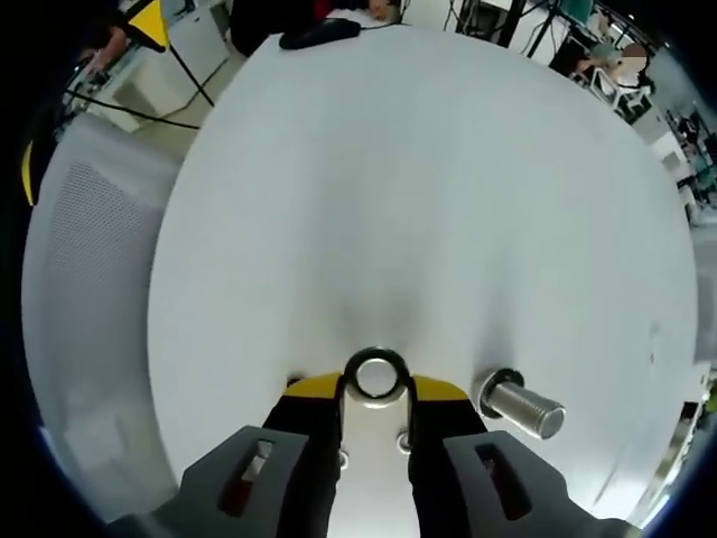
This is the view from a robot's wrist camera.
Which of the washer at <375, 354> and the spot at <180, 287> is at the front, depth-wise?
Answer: the washer at <375, 354>
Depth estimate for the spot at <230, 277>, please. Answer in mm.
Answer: 148 mm
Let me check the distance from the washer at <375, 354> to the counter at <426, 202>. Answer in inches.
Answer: 4.0 in
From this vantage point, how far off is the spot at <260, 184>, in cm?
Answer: 15.9 cm
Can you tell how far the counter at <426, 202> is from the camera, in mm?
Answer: 152 mm
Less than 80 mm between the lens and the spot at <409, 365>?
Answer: no
